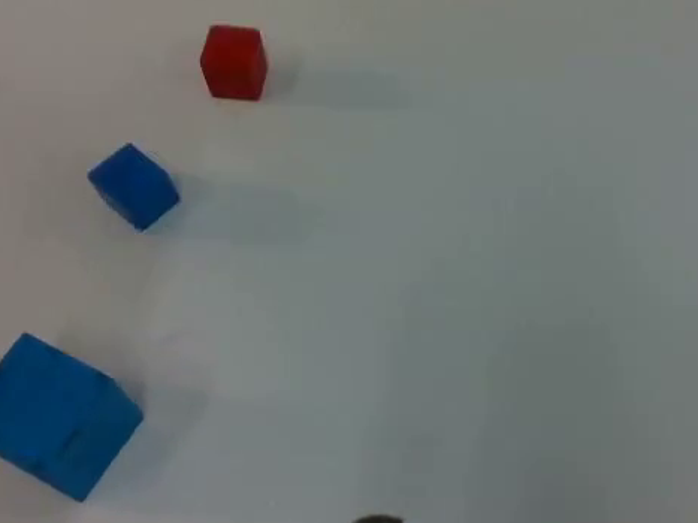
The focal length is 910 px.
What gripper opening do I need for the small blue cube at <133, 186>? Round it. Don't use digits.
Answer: three centimetres
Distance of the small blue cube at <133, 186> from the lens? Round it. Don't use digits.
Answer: forty-eight centimetres
